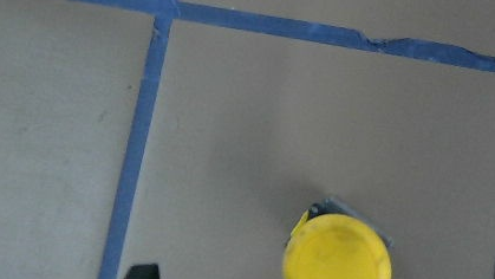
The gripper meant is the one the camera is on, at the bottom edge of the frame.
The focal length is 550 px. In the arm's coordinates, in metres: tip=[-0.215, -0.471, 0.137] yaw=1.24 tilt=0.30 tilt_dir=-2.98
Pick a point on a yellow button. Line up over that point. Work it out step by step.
Yellow button: pixel (337, 270)
Going straight down, the gripper lands at: (335, 243)
Gap right in the picture ≈ 0.000 m
Gap up in the picture ≈ -0.010 m
Picture right, in the arm's axes = (cos(yaw), sin(yaw)) = (cos(1.24), sin(1.24)) = (0.325, 0.946)
Picture up, in the arm's axes = (-sin(yaw), cos(yaw)) = (-0.946, 0.325)
Move = gap right × picture right + gap up × picture up = 0.000 × (0.325, 0.946) + (-0.010) × (-0.946, 0.325) = (0.009, -0.003) m
New position = tip + move = (-0.215, -0.471) + (0.009, -0.003) = (-0.206, -0.474) m
Length of the move = √(0.009² + (-0.003)²) = 0.009 m
Lined up to begin with (within 0.02 m)? 0.009 < 0.02, so yes
